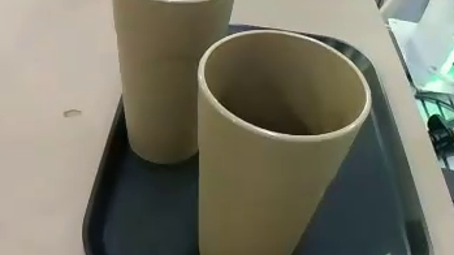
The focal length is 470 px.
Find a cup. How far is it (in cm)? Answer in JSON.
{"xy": [282, 100], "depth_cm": 28.6}
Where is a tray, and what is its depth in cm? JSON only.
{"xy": [141, 215], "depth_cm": 34.4}
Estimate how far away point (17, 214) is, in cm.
32.6
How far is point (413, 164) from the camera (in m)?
0.429
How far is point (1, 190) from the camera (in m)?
0.339
